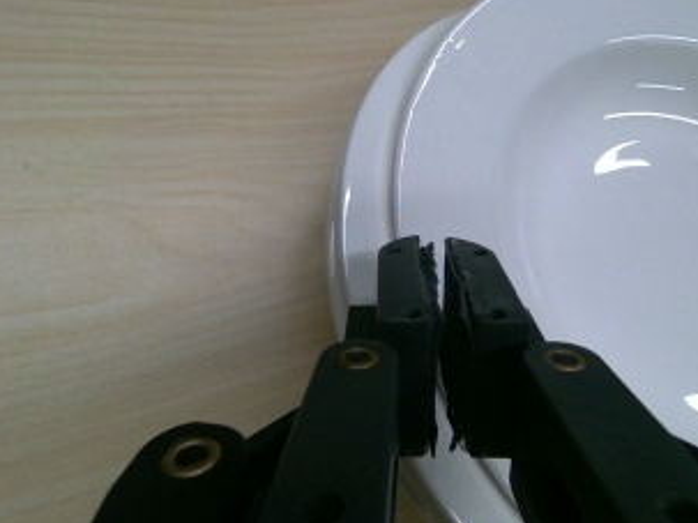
### Estimate the distance between the camera and pixel (x=616, y=109). Measure in mm.
176 millimetres from the camera.

### How far from the camera would you say pixel (x=466, y=339) is? Measure in mm.
79 millimetres from the camera.

### So how much further back is pixel (x=544, y=84) than pixel (x=365, y=312), then? Measure in mm.
Around 71 millimetres, I think.

### Say the depth of pixel (x=139, y=134). Measure in mm.
It's about 163 millimetres away.

### If you stretched a string from pixel (x=468, y=404) straight to pixel (x=139, y=134), how long would it be? Measure in mm.
That's roughly 136 millimetres.

### What's the z-distance of pixel (x=468, y=404) from the camera? Measure in mm.
Roughly 78 millimetres from the viewpoint.

### If I'm looking through this camera, how far away is pixel (x=694, y=72)? Measure in mm.
It's about 173 millimetres away.

### Estimate the real-world distance between pixel (x=466, y=339) and pixel (x=365, y=312). Measure in mm.
roughly 19 millimetres

